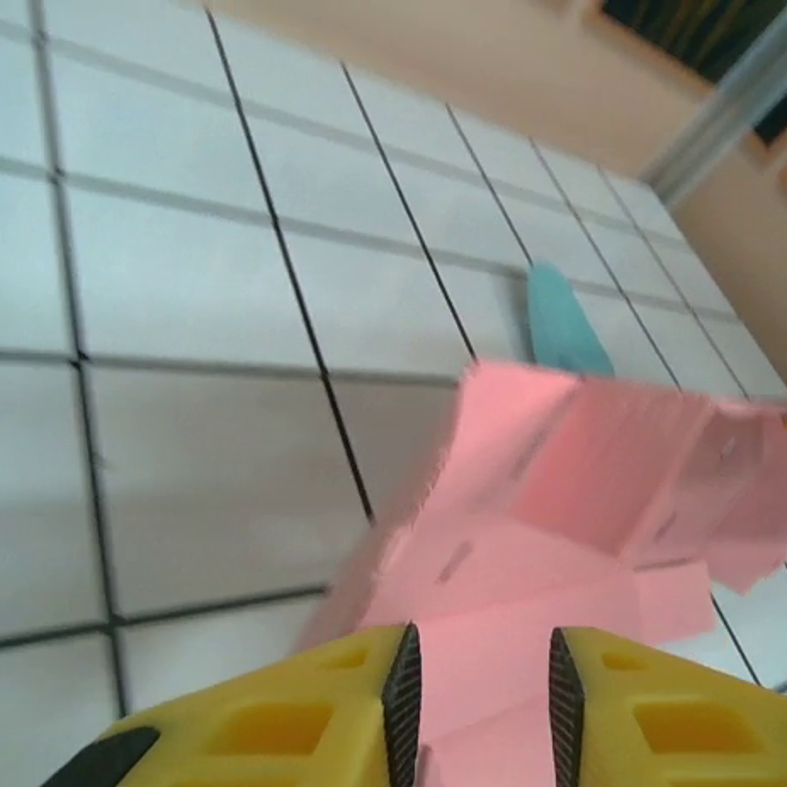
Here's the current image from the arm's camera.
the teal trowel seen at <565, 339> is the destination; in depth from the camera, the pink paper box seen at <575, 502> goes farther
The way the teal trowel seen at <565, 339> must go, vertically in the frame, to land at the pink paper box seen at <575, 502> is down.
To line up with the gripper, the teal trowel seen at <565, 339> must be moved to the left in this image.
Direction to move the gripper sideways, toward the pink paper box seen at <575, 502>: right.
